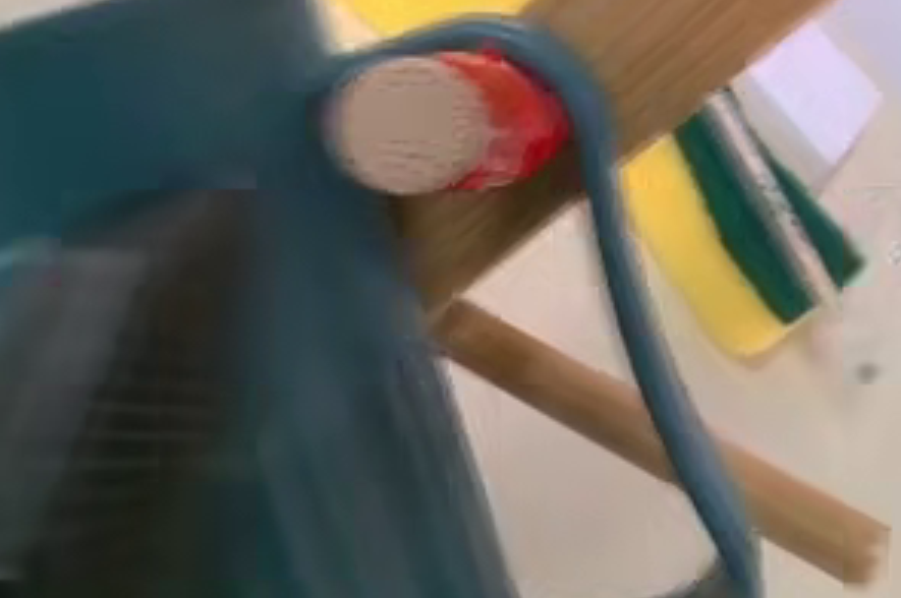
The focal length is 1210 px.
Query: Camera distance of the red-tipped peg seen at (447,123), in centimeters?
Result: ~10.8 centimeters.
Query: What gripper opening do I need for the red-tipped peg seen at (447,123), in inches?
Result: ~0.5 inches.
